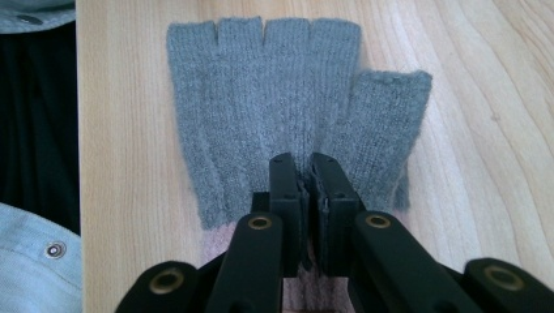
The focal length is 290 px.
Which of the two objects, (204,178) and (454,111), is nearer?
(204,178)

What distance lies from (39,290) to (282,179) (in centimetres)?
17.5

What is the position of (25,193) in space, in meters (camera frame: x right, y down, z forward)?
(-0.158, 0.024, 0.177)

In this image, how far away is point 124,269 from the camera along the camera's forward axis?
154 mm

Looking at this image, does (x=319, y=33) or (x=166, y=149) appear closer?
(x=319, y=33)

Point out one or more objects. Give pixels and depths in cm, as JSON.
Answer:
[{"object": "grey glove", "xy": [261, 98], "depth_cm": 12.1}]

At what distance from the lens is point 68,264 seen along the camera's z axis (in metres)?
0.168

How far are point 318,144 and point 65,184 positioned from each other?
0.168m

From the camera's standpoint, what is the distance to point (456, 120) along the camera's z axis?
14.8cm

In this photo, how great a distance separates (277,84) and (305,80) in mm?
12

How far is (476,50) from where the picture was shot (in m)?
0.152

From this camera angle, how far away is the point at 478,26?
15.4 centimetres

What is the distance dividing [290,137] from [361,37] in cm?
6.4

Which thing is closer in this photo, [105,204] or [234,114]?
[234,114]

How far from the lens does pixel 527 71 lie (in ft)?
0.485

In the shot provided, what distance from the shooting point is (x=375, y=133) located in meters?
0.110

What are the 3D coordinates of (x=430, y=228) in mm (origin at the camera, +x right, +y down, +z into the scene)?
(77, 36, 141)

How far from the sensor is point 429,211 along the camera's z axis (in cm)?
14.2
